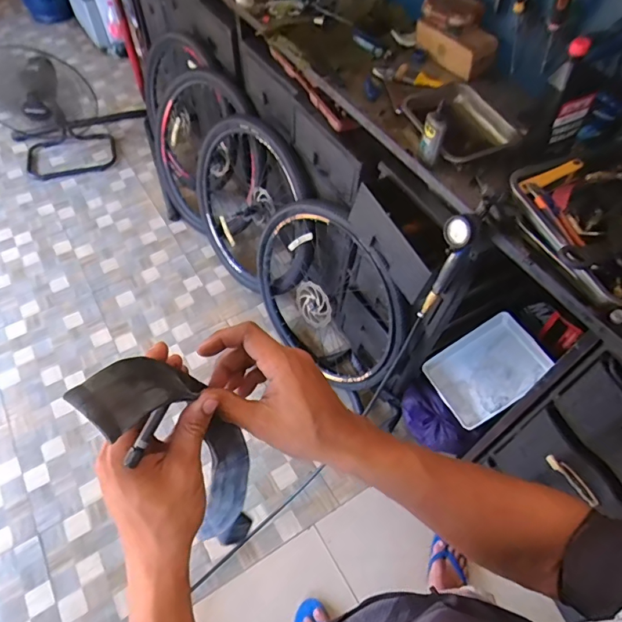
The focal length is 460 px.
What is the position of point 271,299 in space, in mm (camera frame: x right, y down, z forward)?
(-146, -44, 1695)

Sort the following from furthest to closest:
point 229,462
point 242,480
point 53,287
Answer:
point 53,287 > point 242,480 > point 229,462

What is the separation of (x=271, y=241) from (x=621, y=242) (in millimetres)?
1053

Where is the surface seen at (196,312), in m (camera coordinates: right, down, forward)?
(-0.449, 0.006, 1.795)

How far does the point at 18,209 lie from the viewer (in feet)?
6.836

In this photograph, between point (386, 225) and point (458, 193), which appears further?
point (386, 225)

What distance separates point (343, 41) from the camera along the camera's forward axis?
1.258m

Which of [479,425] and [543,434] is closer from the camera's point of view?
[543,434]

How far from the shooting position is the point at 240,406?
1.230ft

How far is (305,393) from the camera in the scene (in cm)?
35.9

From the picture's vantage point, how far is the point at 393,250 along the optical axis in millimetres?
1080

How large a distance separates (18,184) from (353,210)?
182.8 cm

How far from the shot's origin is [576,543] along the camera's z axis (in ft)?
1.209

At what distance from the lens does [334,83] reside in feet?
3.732

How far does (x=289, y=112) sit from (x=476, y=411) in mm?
1092

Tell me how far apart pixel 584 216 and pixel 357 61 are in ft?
2.440

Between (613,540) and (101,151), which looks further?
(101,151)

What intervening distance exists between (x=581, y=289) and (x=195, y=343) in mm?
1335

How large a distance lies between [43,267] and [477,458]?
5.912 feet

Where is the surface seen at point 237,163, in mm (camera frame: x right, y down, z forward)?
(-290, -581, 1801)

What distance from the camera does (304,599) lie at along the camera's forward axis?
1282 mm

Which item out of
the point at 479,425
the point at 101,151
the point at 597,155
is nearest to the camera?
the point at 597,155

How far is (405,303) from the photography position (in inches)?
45.13
